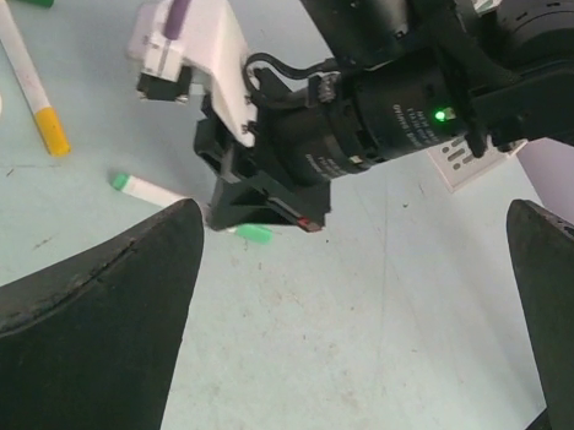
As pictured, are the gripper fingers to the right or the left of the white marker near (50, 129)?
right
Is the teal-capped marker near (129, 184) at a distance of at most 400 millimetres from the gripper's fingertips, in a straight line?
yes
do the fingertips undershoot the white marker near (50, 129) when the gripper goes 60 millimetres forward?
yes
